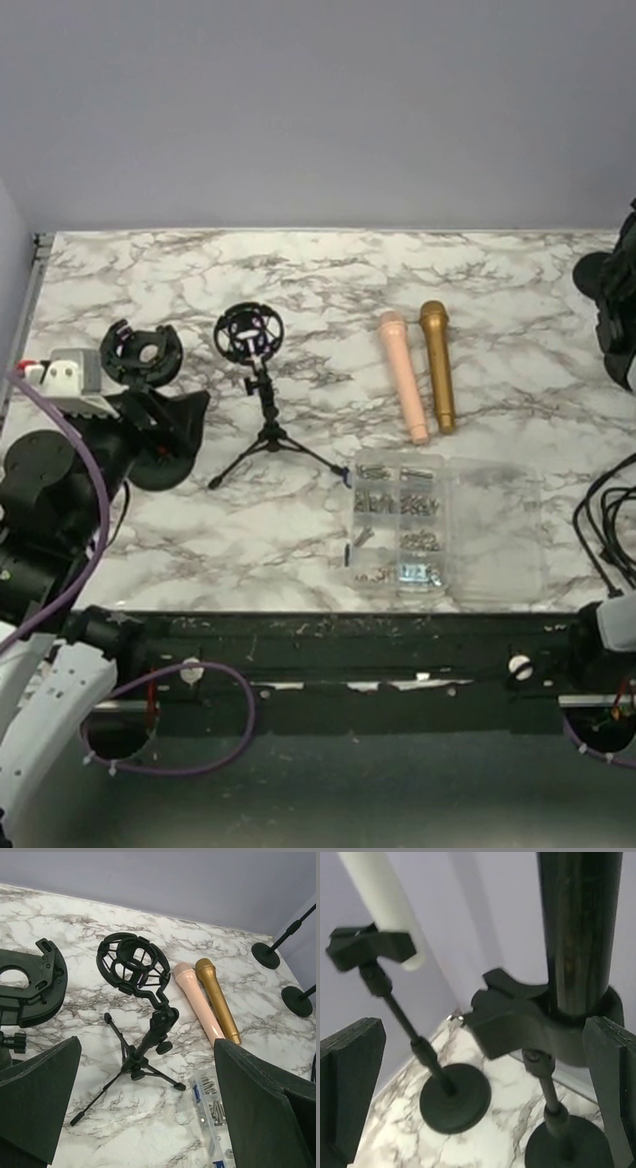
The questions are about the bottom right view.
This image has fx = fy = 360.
Q: Give me the fingertip distance to the black cylindrical microphone near x=581, y=897.
A: about 67mm
